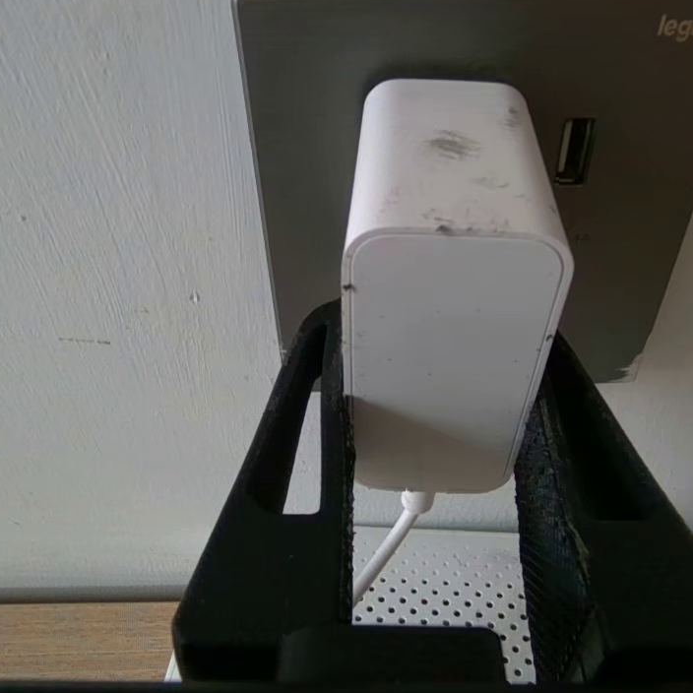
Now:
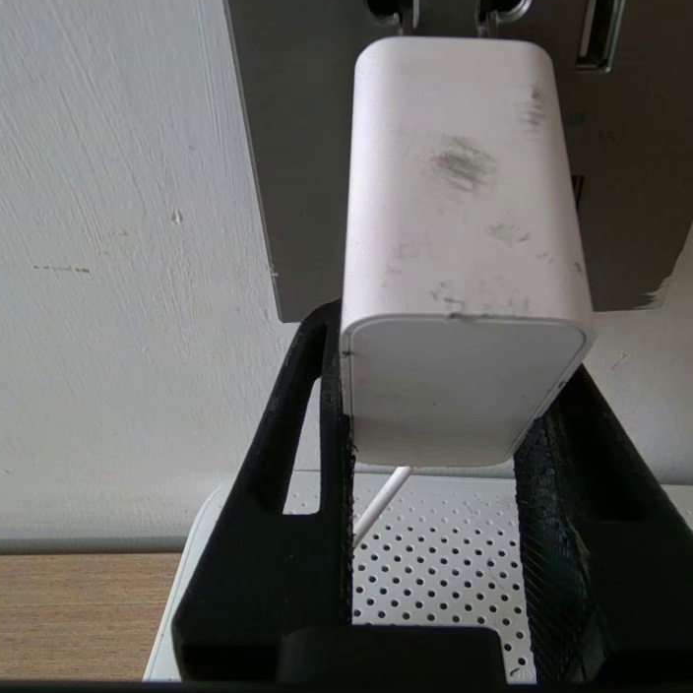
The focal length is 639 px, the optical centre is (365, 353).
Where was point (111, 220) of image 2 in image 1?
[134, 299]
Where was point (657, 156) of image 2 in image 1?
[625, 254]
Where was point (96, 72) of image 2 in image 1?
[130, 175]
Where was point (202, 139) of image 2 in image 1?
[221, 232]
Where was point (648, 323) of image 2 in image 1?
[622, 392]
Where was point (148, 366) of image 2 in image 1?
[159, 427]
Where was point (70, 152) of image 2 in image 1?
[100, 240]
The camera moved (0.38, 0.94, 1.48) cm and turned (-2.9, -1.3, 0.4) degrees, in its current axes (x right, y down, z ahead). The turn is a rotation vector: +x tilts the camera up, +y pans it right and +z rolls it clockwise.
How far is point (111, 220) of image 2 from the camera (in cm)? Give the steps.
Match in image 1: (134, 299)
Lens distortion: small
Corrected for the turn = (134, 299) rotated by (2.9, 1.3, -0.4) degrees = (149, 268)
Parallax in y = 268 − 220 = 48 px
Pixels from centre = 268 − 353 = -85 px
Depth = (focal length × move down − pixels from centre × move ahead) / parallax = (639 × 0.94 − (-85) × 1.48) / 48 = (600.66 − (-125.8)) / 48 = 726.46 / 48 = 15.1 cm
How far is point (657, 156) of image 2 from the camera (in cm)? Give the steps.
Match in image 1: (625, 254)
Lens distortion: small
Corrected for the turn = (625, 254) rotated by (2.9, 1.3, -0.4) degrees = (644, 218)
Parallax in y = 218 − 156 = 62 px
Pixels from centre = 218 − 353 = -135 px
Depth = (focal length × move down − pixels from centre × move ahead) / parallax = (639 × 0.94 − (-135) × 1.48) / 62 = (600.66 − (-199.8)) / 62 = 800.46 / 62 = 12.9 cm
